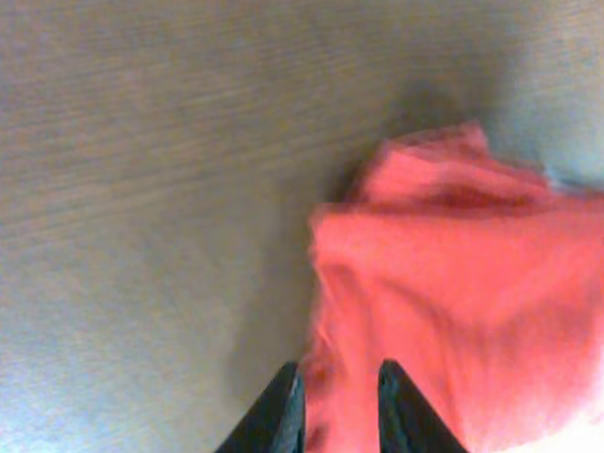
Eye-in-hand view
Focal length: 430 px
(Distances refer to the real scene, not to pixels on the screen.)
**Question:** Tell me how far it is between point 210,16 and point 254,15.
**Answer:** 20mm

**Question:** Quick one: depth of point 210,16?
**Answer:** 198mm

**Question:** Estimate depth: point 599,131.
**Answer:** 260mm

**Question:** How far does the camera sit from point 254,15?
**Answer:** 202mm

